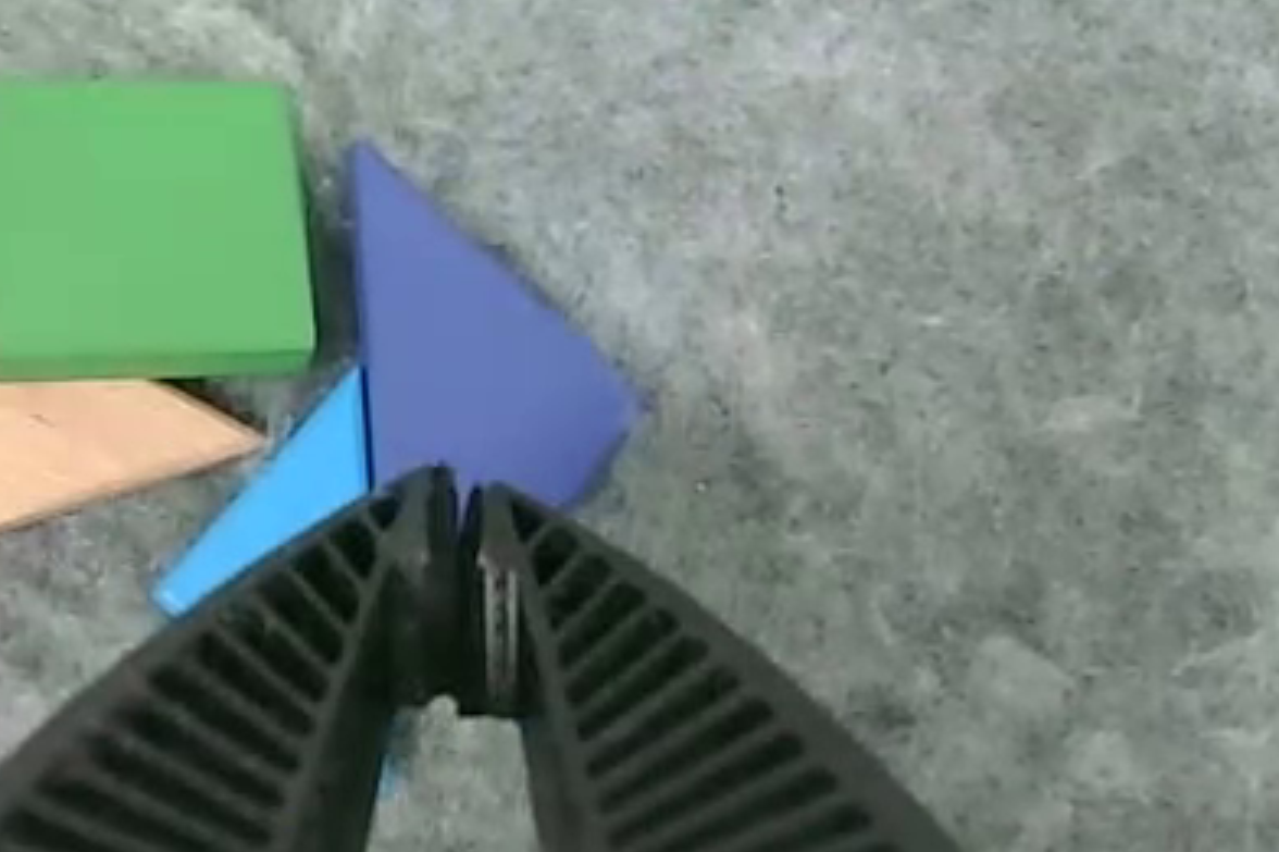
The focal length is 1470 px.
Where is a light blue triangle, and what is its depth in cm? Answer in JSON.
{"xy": [318, 471], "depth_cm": 16.8}
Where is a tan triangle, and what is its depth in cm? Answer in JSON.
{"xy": [40, 448], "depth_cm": 16.4}
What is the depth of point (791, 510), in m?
0.184
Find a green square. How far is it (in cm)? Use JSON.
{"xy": [141, 194], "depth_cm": 16.7}
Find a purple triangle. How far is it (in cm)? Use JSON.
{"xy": [484, 383], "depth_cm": 17.4}
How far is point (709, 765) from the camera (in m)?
0.095
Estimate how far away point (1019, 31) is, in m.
0.208
